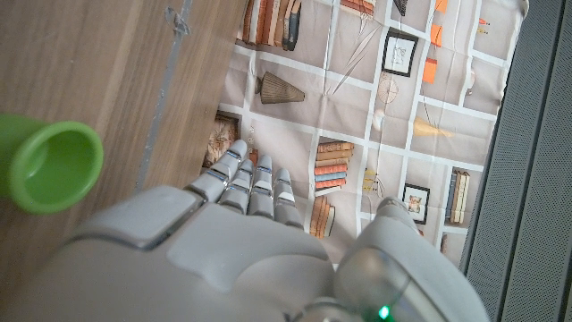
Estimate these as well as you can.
Q: How much distance separates the camera from the surface at <492, 182>, in cm? Number only.
A: 110.8
Q: What is the distance between the surface at <246, 92> and the surface at <391, 88>, measured point to point, in cm? Number only.
A: 42.2
Q: Please estimate how far the surface at <416, 131> lies from the surface at <399, 84>. In cm, please. Number only.
A: 14.1
Q: For this image, determine the depth of the surface at <391, 88>. In cm, please. Number only.
A: 58.9
